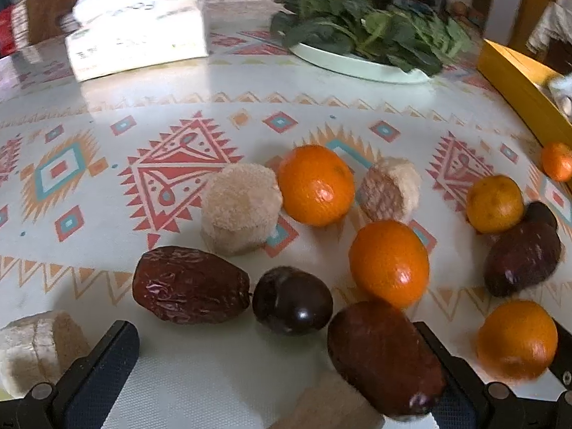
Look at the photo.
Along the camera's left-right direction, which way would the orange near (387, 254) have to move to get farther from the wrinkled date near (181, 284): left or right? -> right
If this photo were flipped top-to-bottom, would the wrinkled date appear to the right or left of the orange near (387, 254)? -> left
